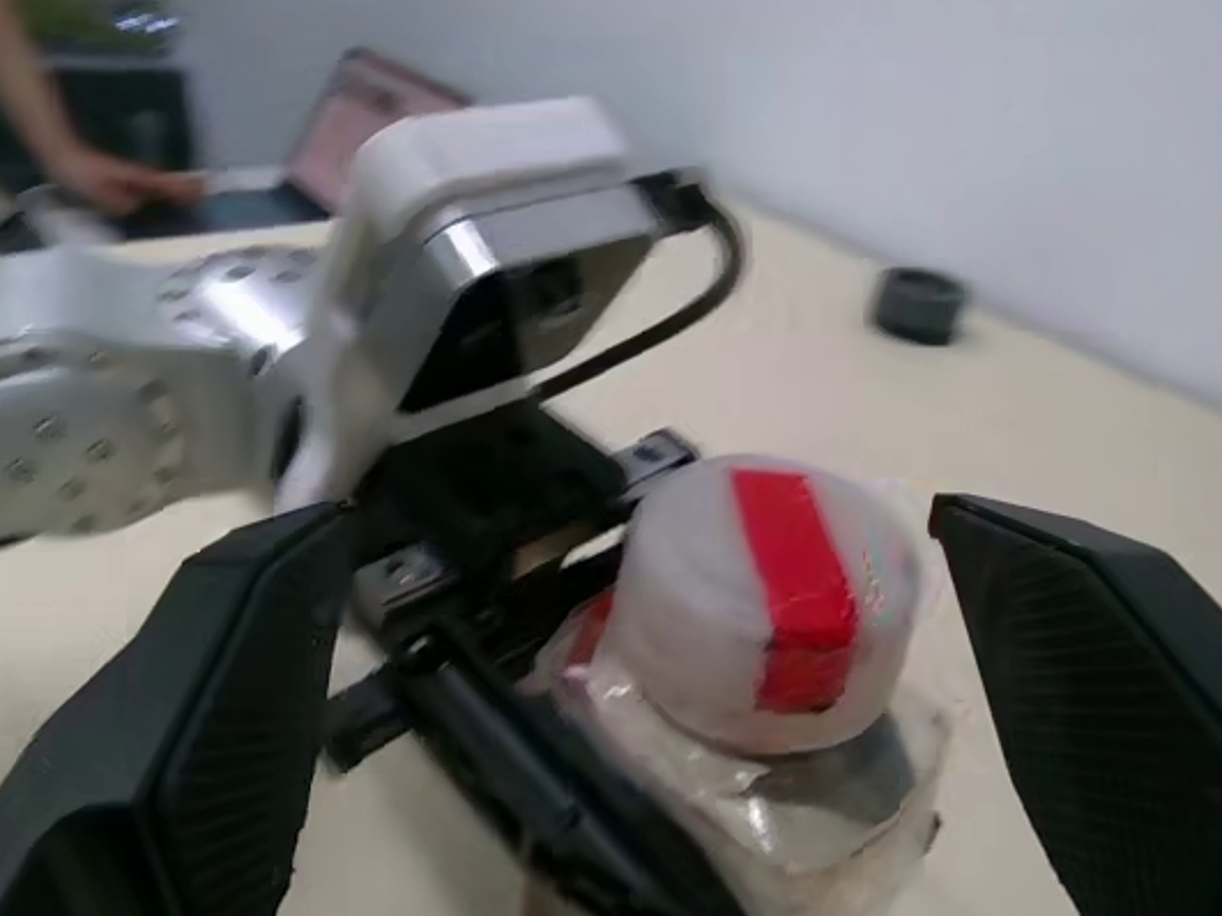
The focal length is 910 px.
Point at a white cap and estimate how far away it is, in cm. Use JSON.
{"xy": [769, 578], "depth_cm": 11.8}
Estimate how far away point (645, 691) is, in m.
0.13
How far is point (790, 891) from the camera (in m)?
0.12
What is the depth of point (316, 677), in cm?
8.6
